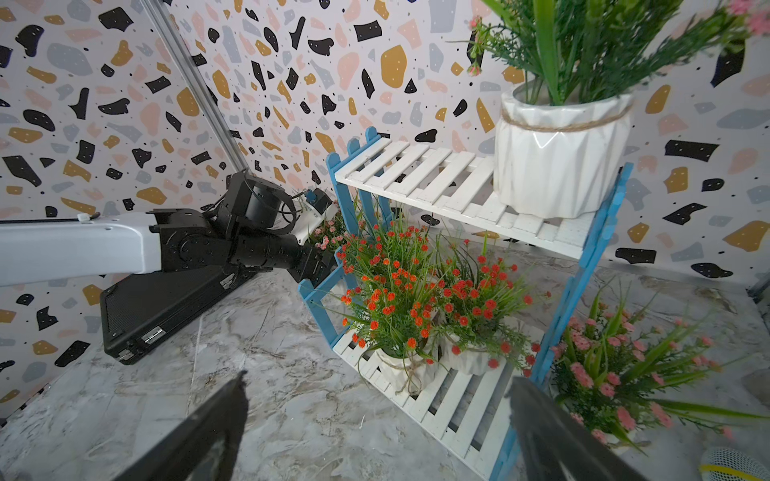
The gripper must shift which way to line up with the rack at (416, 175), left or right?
Going by the photo, right.
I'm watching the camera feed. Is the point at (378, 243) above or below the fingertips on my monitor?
In the photo, the point at (378, 243) is above the fingertips.
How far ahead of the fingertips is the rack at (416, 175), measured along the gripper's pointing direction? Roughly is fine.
Around 24 centimeters to go.
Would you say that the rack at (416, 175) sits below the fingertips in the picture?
No.
